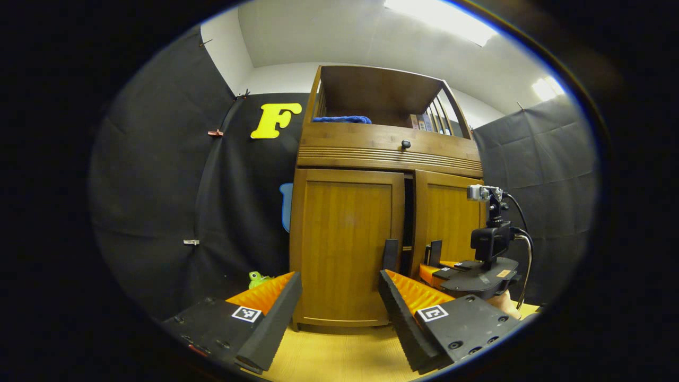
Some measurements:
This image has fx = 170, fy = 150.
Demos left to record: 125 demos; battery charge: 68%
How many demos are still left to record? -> 125 demos
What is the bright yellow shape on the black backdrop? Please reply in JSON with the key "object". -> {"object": "letter F"}
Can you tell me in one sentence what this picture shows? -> A fisheye view shows gripper jaws in front of a brown wooden cabinet, with black sheets hung around it and a second gripper-like device on the right.
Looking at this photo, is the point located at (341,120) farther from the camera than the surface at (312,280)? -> Yes.
